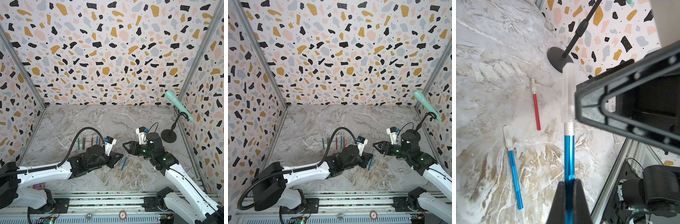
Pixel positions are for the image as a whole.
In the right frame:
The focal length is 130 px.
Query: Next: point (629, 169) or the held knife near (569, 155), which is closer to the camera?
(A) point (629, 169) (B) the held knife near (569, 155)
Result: B
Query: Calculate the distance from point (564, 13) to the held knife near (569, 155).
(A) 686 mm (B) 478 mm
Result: A
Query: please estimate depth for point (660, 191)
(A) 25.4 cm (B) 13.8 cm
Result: A
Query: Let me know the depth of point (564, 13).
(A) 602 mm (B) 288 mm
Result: A
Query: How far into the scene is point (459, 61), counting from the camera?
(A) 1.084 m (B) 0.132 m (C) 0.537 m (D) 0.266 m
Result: D
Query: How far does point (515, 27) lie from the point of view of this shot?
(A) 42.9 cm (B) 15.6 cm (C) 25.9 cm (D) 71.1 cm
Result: A
